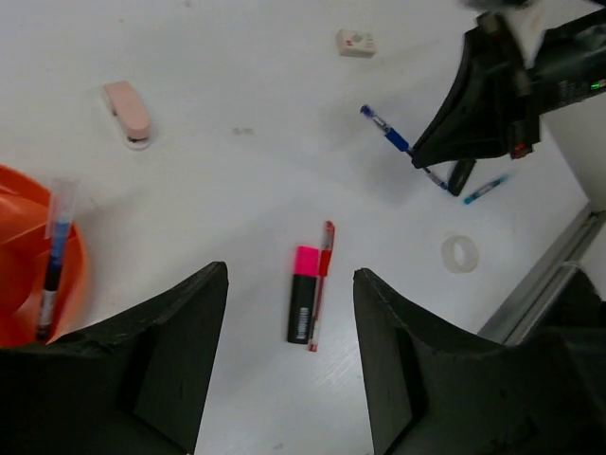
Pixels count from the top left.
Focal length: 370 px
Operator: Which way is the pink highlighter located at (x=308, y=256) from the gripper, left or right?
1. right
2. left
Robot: 1
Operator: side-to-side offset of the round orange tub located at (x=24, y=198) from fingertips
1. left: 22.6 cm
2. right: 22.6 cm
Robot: 1
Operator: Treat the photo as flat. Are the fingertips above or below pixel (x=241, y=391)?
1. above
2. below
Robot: 1
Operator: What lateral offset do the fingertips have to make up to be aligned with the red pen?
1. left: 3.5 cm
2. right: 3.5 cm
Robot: 2
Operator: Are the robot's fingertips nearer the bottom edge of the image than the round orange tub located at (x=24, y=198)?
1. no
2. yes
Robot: 2
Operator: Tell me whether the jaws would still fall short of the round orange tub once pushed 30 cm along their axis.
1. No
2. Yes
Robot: 1
